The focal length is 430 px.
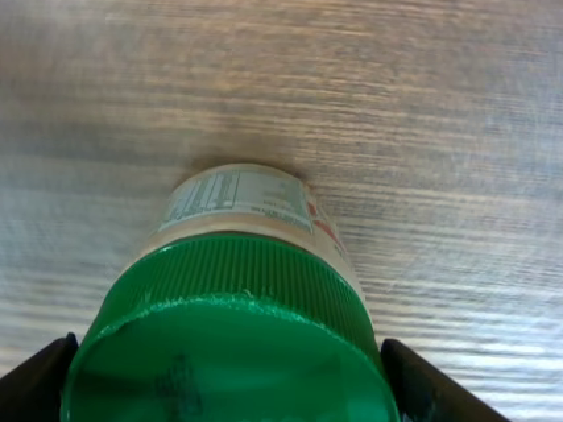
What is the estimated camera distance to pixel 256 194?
0.364ft

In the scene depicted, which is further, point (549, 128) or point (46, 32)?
point (549, 128)

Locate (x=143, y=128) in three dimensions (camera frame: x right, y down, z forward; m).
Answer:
(-0.048, -0.028, 0.141)

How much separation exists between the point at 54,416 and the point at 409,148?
5.00 inches

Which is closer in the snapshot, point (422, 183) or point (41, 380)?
point (41, 380)

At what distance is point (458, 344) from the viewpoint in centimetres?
18.1

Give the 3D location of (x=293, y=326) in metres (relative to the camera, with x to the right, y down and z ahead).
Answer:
(0.002, 0.019, 0.070)

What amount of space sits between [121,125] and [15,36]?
0.145ft

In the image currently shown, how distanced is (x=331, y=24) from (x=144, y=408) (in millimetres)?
117

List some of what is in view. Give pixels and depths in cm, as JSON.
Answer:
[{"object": "green ribbed lid", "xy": [226, 350], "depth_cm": 7.1}]

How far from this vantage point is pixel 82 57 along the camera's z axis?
13.1cm

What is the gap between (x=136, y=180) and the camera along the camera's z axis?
148 mm

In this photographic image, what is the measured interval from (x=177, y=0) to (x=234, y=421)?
0.12 meters

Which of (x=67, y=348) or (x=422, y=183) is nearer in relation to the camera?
(x=67, y=348)

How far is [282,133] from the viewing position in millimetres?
145

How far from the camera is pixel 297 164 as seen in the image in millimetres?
149

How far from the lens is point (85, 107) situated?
0.14m

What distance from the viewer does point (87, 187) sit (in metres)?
0.15
